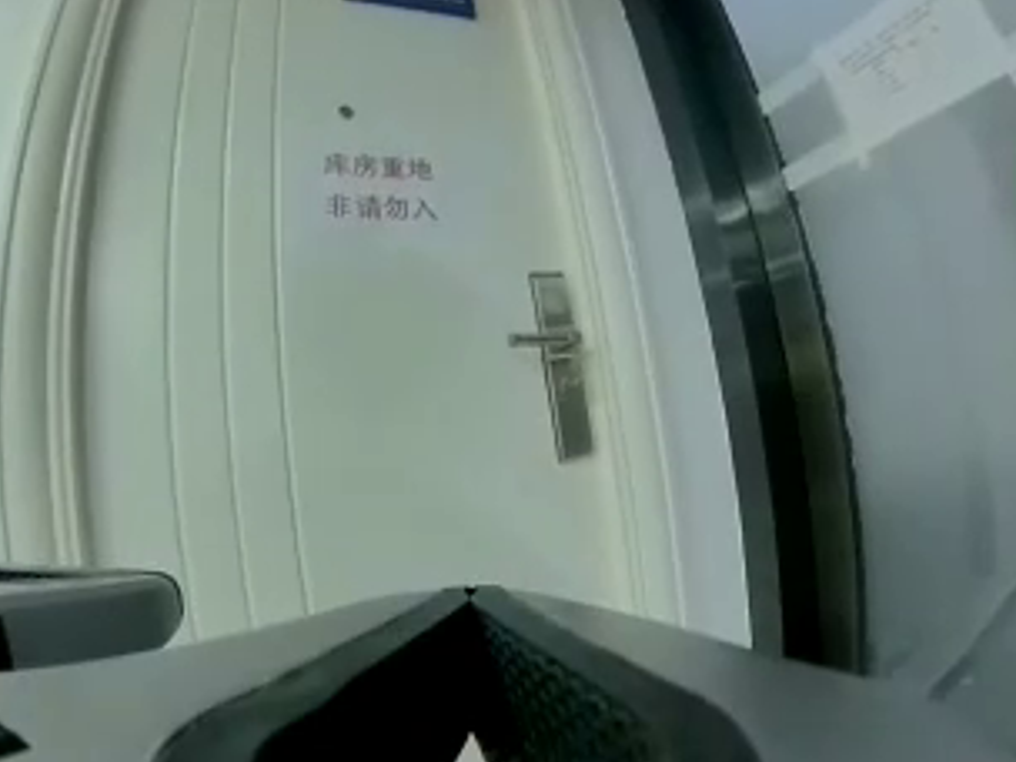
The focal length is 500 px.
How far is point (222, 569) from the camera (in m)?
0.611
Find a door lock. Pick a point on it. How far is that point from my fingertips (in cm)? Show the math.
Where the fingertips would meet: at (438, 583), depth ≈ 10.7 cm
Door lock: at (549, 365), depth ≈ 85.1 cm
Forward = object depth - fingertip depth = 85.1 - 10.7 = 74.4 cm
Right of the fingertips ≈ 14.3 cm
Down from the fingertips ≈ -2.0 cm
Straight-line distance = sqrt(forward^2 + right^2 + down^2) = sqrt(74.4^2 + 14.3^2 + (-2.0)^2) = 75.8 cm
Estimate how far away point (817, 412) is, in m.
0.854
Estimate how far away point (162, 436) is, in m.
0.619
